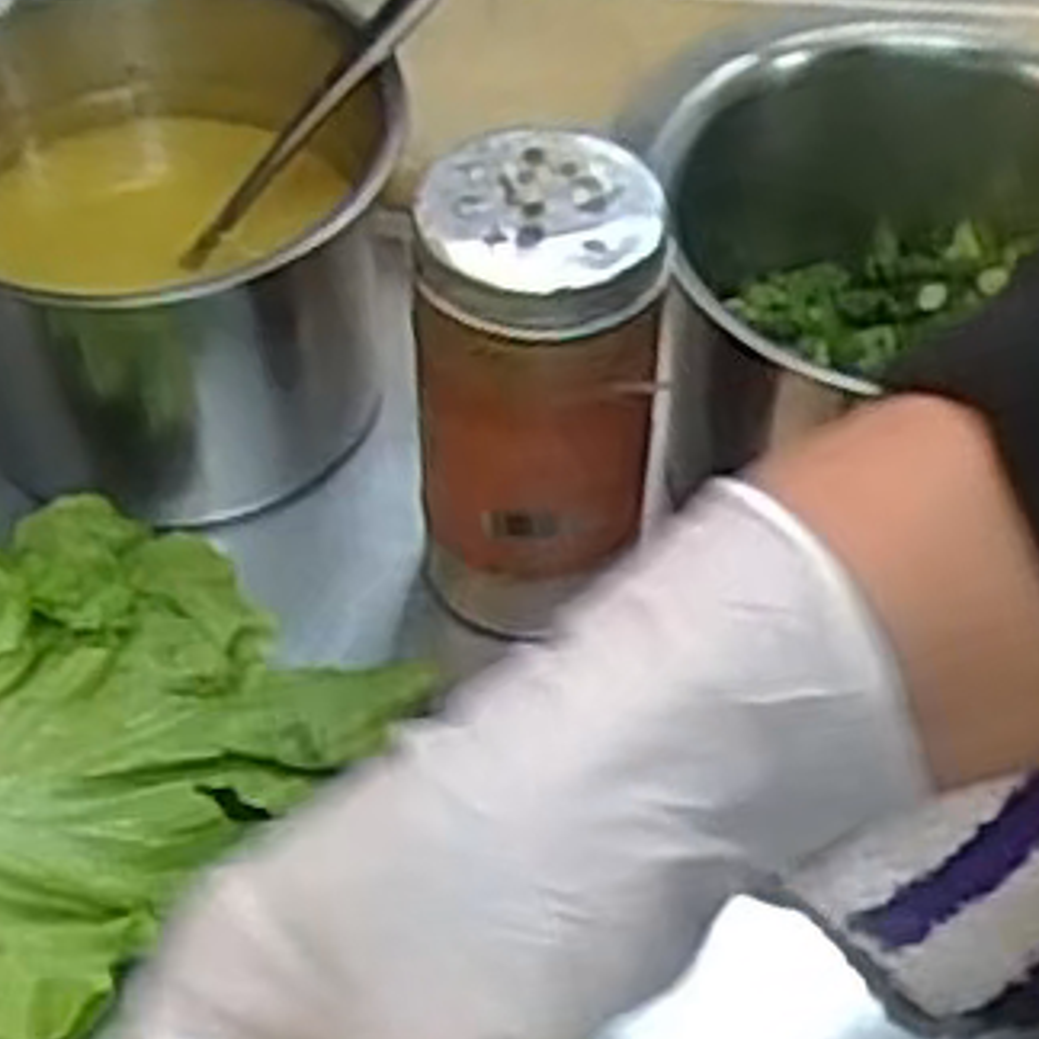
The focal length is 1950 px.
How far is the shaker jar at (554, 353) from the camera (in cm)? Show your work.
Opposite edges: (538, 127), (538, 637)
Actual size: about 12.4 cm
Size in the image = 637 - 127 = 510 px
Distance = focal length * actual size / size in the image = 1950 * 12.4 / 510 = 47.4 cm
